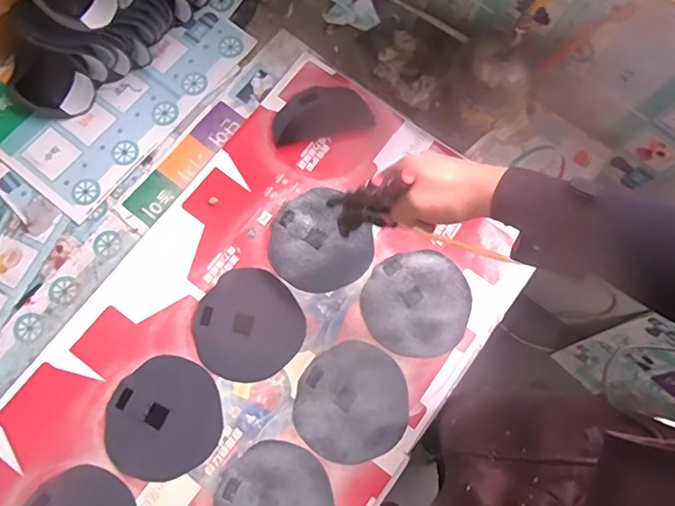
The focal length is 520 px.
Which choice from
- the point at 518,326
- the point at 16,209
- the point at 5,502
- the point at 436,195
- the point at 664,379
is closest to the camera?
the point at 436,195

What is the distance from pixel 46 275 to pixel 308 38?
0.53m

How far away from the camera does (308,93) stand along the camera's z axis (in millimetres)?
804

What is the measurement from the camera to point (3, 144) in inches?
30.82

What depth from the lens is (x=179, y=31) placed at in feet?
2.77

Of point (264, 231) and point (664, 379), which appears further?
point (664, 379)

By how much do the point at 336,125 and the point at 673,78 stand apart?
17.69 inches

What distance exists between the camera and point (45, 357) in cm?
69.4

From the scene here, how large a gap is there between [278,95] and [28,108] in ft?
1.25

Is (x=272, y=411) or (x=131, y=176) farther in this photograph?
(x=131, y=176)

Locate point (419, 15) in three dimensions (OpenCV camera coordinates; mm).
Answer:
(128, -369, 808)

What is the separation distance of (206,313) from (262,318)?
0.08 meters

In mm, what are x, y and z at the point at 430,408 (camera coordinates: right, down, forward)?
(122, 205, 686)

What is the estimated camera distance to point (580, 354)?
4.566 feet

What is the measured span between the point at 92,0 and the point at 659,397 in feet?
4.79

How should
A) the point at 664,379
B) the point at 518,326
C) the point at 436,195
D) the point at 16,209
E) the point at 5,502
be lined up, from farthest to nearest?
the point at 518,326 > the point at 664,379 > the point at 16,209 > the point at 5,502 > the point at 436,195

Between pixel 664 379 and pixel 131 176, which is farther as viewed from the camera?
pixel 664 379

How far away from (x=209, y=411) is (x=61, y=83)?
0.54 m

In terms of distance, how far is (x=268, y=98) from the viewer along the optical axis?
0.80 metres

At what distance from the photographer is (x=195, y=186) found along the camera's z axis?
76.1 cm

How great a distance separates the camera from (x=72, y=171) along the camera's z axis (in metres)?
0.77

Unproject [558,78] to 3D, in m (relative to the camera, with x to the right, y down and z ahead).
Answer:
(0.328, -0.259, 0.771)

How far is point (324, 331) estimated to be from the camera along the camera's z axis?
709mm
